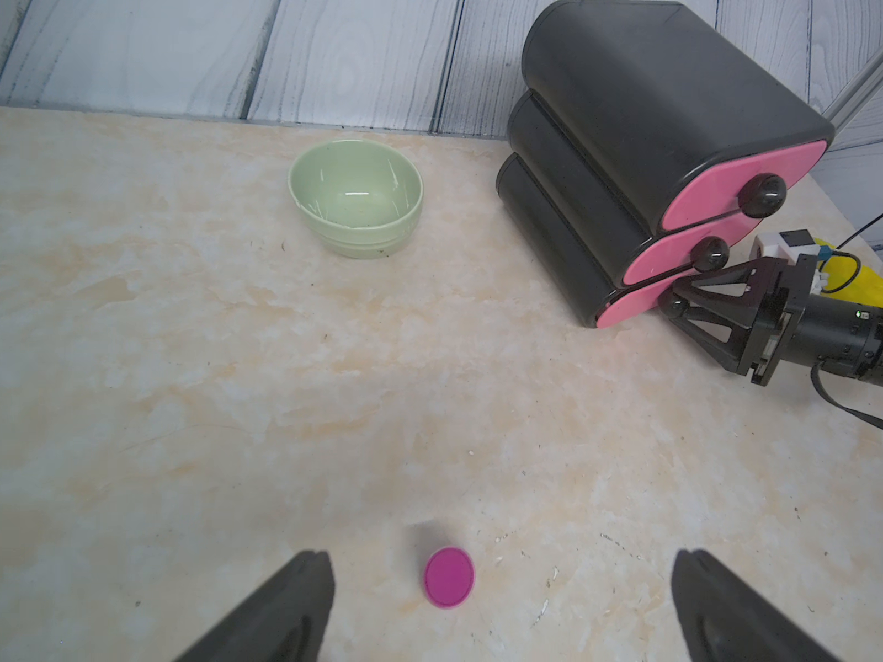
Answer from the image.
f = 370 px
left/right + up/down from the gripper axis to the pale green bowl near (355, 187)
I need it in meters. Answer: The gripper should go 0.130 m left and 0.056 m up.
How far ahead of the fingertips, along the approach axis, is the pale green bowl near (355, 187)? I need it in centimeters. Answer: Around 32.5 cm forward.
